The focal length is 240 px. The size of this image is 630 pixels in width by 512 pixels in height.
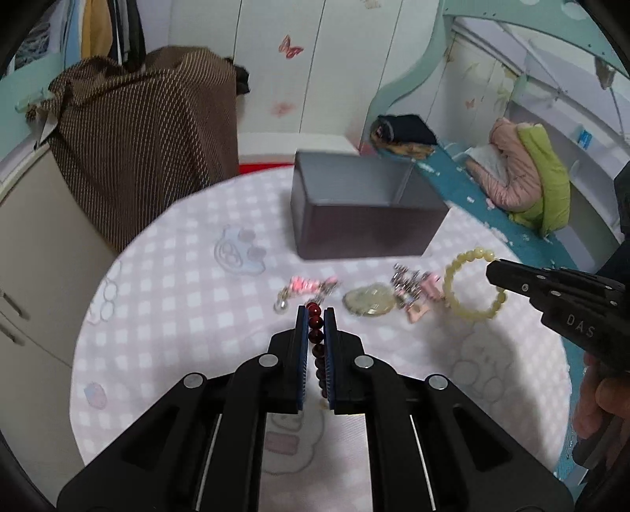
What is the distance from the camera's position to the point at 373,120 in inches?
47.63

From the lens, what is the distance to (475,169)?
43.62 inches

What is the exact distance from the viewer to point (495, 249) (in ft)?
0.95

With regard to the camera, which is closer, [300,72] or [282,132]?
[300,72]

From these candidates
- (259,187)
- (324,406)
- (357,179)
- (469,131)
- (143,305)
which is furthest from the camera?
(469,131)

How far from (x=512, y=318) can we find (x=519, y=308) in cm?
2.7

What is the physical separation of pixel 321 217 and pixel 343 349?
0.390 feet

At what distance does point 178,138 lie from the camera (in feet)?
1.45

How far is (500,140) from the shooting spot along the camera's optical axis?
0.95 meters

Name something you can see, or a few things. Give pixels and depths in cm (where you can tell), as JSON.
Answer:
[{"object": "open grey metal box", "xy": [366, 213], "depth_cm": 19.1}, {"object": "dark red bead bracelet", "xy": [317, 347]}, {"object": "green jade pendant", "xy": [368, 301], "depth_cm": 19.6}, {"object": "round table", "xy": [177, 315], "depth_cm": 16.8}]

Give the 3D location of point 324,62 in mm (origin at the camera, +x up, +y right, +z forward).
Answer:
(969, 45, 943)

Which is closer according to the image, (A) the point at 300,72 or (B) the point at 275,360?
(B) the point at 275,360

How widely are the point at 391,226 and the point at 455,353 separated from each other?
5.16 inches

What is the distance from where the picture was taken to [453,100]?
114.4cm

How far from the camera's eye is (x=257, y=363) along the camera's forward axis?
0.08 m

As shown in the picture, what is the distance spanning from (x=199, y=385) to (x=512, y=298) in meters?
0.33

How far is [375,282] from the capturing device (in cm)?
22.0

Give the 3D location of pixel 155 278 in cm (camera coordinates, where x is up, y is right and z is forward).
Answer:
(-2.2, -14.6, 18.5)
